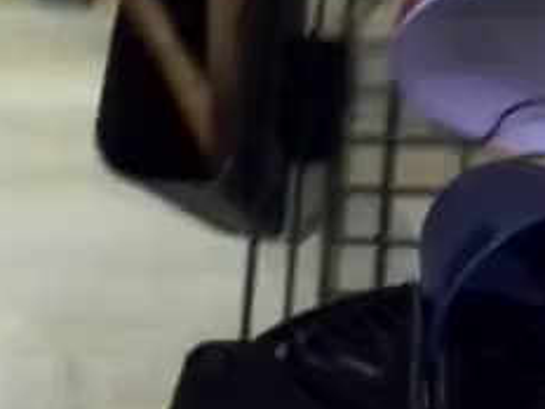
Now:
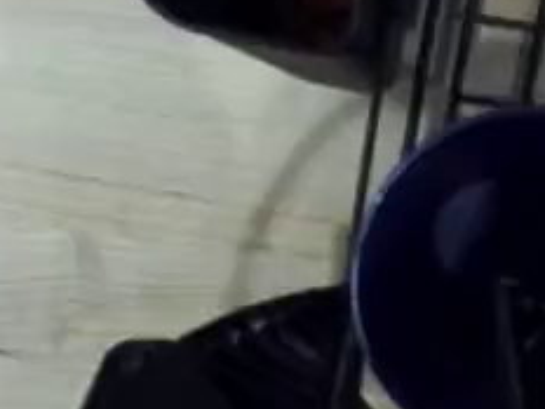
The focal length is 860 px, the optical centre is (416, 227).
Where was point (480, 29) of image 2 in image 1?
[346, 195]
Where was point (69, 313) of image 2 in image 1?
out of view
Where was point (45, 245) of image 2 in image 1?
[45, 368]
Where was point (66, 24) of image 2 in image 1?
[64, 215]
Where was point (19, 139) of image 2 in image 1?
[29, 295]
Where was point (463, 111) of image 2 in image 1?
[345, 250]
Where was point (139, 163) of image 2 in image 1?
[113, 304]
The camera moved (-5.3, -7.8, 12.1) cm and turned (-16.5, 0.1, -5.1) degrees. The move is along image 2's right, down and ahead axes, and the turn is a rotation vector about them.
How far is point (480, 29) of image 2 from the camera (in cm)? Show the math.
Match in image 1: (346, 195)
Lens distortion: small
Corrected for the turn = (346, 195) rotated by (16.5, -0.1, 5.1) degrees = (355, -69)
Disparity in x = 355 - 480 = -125 px
Pixels from centre = 355 - 416 = -61 px
Depth = (focal length * move right - pixels from centre * move ahead) / disparity = (860 * (-5.3) - (-61) * 12.1) / (-125) = (-4558 - (-738.1)) / (-125) = -3819.9 / (-125) = 30.6 cm
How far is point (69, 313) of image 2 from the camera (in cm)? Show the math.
Match in image 1: out of view, so can't triangulate
Depth by eye ~ 31.0 cm
